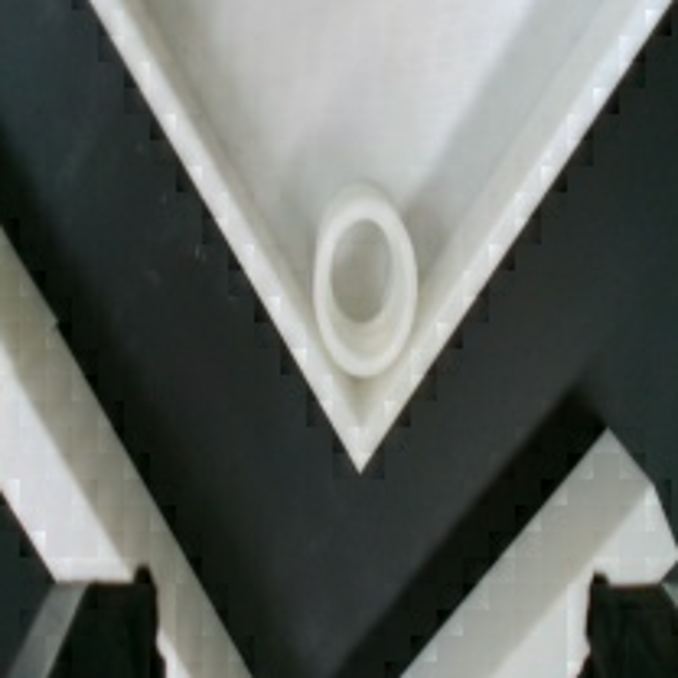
**Question:** In three-dimensional space, how far apart are the surface at x=262, y=233 and the surface at x=92, y=317?
**Answer:** Roughly 6.8 centimetres in a straight line.

**Question:** Compare the surface at x=262, y=233 with the surface at x=262, y=532: which one is closer to the camera?
**Answer:** That's the surface at x=262, y=233.

**Question:** How much distance lies between the surface at x=262, y=640 and the surface at x=353, y=369, point to point?
**Answer:** They're about 8.9 centimetres apart.

**Question:** Quick one: depth of the surface at x=92, y=317?
**Answer:** Its depth is about 18.6 centimetres.

**Question:** Which of the surface at x=464, y=239 or the surface at x=262, y=640 is the shorter distance from the camera?
**Answer:** The surface at x=464, y=239, it seems.

**Question:** How far off is the surface at x=135, y=523 from whoever took this picture?
**Answer:** Approximately 18.2 centimetres.

**Question:** Guess how far the surface at x=353, y=369 is from the lens.
**Answer:** It's 16.1 centimetres away.

**Question:** Could you tell me how far apart the surface at x=135, y=523 and the surface at x=464, y=239 really are?
**Answer:** About 12.8 centimetres.

